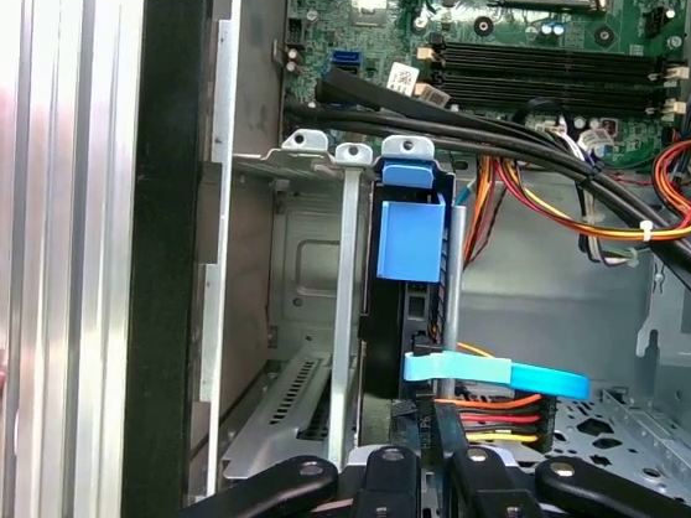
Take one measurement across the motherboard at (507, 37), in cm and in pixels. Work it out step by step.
Actual span: about 24.3 cm
Edge pixels: (288, 27), (683, 46)
Apparent span = sqrt((683 - 288)^2 + (46 - 27)^2) = 395 px
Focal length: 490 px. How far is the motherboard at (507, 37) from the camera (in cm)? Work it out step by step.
Distance from the camera = focal length * actual span / apparent span = 490 * 24.3 / 395 = 30.1 cm
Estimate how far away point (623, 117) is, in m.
0.303
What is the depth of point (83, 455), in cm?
32.8
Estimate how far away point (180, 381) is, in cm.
14.8
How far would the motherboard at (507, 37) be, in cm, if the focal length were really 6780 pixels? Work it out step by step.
Distance from the camera = focal length * actual span / apparent span = 6780 * 24.3 / 395 = 417.1 cm
